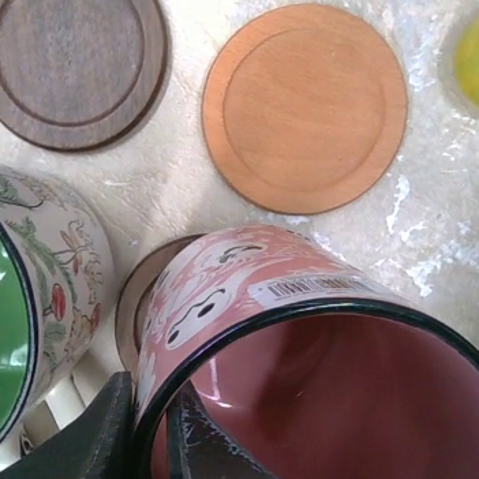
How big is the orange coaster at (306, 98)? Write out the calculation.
True size ~ 9.0 cm
Edge pixels: (304, 6), (304, 213)
Size in pixels = 213 - 6 = 207 px
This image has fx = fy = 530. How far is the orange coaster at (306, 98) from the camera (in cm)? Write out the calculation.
Depth = focal length * true size / size in pixels = 530 * 9.0 / 207 = 23.0 cm
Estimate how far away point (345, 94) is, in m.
0.23
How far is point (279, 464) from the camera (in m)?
0.18
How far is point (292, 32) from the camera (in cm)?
23.1
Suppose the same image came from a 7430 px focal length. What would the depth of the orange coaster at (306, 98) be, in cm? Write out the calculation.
Depth = focal length * true size / size in pixels = 7430 * 9.0 / 207 = 323.0 cm
